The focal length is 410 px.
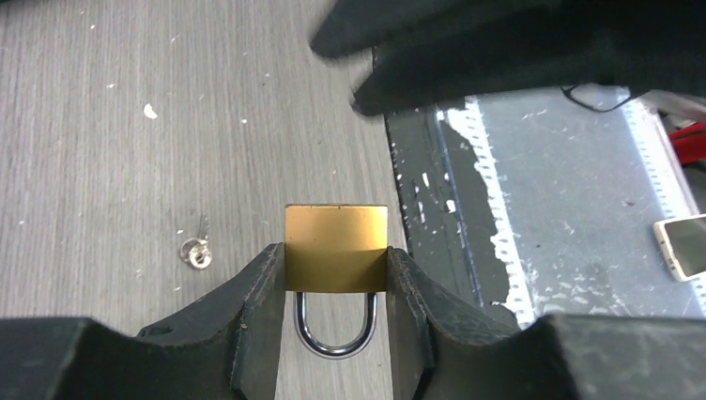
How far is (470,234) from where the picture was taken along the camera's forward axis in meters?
0.368

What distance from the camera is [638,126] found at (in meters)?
0.640

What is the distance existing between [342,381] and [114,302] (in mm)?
147

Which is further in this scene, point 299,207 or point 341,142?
point 341,142

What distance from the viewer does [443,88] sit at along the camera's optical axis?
13.6cm

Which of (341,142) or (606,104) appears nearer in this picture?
(341,142)

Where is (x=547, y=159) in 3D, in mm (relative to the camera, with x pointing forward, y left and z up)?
(477, -226, 47)

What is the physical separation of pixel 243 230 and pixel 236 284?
0.552ft

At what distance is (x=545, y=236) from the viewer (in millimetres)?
423

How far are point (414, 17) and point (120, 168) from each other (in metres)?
0.206

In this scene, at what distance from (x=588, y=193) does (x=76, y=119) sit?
0.519m

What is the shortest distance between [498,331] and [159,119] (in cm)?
25.5

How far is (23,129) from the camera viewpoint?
0.220 meters

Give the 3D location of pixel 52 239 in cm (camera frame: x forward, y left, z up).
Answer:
(20.9, 16.1, -2.1)

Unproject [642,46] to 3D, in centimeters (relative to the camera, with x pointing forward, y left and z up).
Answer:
(11.3, -7.9, 4.2)

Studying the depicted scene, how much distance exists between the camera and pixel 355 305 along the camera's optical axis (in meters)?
0.288

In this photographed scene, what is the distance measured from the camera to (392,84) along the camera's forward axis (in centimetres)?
14.3

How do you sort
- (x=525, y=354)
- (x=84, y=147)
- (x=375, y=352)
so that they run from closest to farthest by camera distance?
1. (x=525, y=354)
2. (x=84, y=147)
3. (x=375, y=352)

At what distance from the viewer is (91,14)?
0.864 feet

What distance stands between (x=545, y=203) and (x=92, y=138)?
1.380 feet

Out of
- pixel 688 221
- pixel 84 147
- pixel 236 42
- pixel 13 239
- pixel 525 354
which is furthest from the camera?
pixel 688 221

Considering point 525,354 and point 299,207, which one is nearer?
point 525,354

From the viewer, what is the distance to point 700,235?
1.917ft
